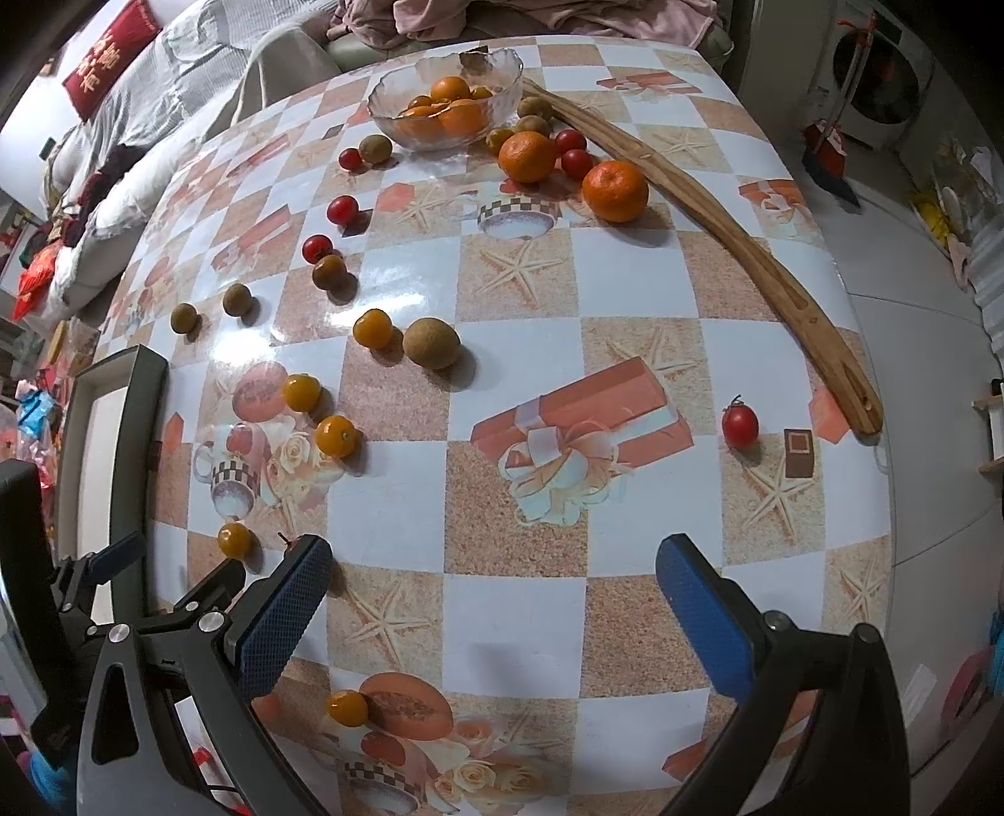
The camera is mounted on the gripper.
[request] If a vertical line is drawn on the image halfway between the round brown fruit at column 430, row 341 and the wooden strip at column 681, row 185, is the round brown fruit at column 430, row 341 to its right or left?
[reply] left
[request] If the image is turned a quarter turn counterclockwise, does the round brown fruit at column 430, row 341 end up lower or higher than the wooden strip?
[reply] lower
